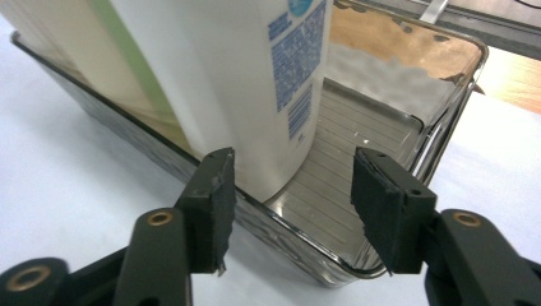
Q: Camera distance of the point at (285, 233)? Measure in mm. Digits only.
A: 118
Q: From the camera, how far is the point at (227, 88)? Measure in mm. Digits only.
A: 100
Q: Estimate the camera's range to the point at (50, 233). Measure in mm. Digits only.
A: 191
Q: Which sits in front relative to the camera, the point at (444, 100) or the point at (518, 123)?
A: point at (444, 100)
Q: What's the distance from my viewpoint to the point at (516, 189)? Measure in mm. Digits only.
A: 190
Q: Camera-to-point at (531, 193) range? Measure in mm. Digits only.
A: 188
